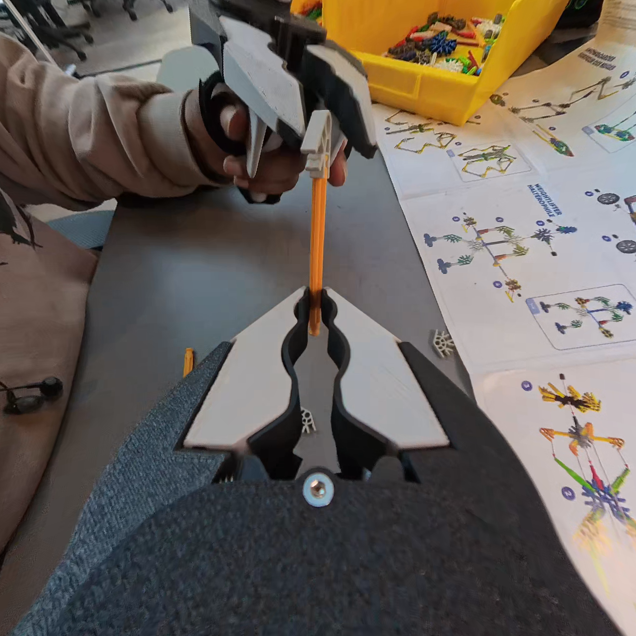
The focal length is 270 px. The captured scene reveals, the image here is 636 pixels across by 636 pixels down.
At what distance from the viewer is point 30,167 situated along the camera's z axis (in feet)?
0.898

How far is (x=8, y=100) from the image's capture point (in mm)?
247

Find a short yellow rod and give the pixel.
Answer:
(188, 367)

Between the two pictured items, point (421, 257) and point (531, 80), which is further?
point (531, 80)

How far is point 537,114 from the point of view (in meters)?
0.313

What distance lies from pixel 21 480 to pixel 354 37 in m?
0.577

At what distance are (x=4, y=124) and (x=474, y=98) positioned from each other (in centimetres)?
46.7

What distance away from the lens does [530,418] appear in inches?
6.90

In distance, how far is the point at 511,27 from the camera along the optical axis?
0.807 feet

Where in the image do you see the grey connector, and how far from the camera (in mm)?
(318, 137), 100 mm

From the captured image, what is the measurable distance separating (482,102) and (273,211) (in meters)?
0.282

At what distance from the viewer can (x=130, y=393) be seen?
214 millimetres

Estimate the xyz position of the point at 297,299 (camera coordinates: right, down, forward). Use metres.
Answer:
(-0.009, -0.008, 0.121)

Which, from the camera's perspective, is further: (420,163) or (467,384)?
(420,163)

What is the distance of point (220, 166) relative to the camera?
260 millimetres

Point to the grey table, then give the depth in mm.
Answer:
(206, 258), 272 mm

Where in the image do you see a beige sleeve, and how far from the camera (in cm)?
(85, 137), 25.7 cm

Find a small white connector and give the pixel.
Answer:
(307, 421)

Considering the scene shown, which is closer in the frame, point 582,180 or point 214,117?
point 214,117

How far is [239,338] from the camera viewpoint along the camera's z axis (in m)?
0.099

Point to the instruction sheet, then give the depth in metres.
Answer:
[517, 240], 0.238 metres

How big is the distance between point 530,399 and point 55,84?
1.612 ft

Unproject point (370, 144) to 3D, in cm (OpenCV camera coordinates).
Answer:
(2.3, -7.5, 11.6)
